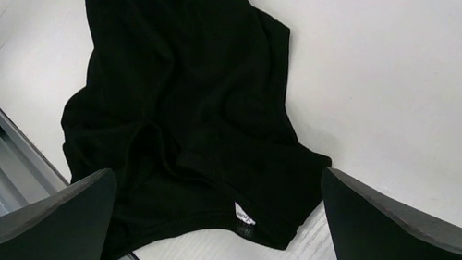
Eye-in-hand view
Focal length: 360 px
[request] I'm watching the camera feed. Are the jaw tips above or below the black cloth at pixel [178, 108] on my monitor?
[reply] below
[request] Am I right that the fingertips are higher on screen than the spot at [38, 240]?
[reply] yes
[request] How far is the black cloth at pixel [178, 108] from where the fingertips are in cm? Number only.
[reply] 18.0
